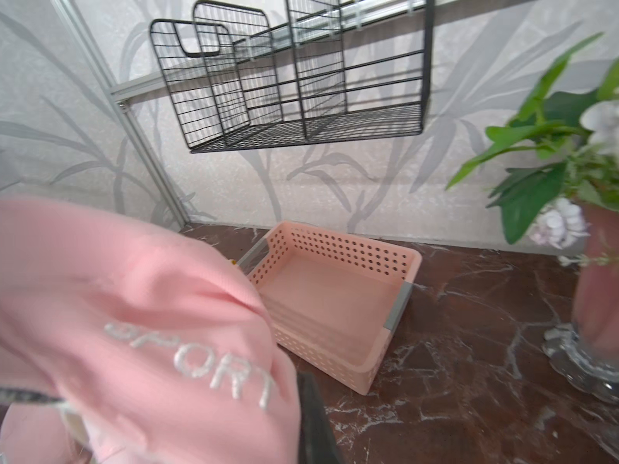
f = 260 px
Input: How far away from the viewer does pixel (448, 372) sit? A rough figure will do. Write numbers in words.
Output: three hundred sixty-three millimetres
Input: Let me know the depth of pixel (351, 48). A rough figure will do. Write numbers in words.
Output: four hundred thirty-seven millimetres
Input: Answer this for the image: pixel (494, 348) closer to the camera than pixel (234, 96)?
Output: yes
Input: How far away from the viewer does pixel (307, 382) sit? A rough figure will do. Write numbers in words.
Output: eighty-four millimetres
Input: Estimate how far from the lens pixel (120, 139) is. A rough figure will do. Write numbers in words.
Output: seven hundred six millimetres
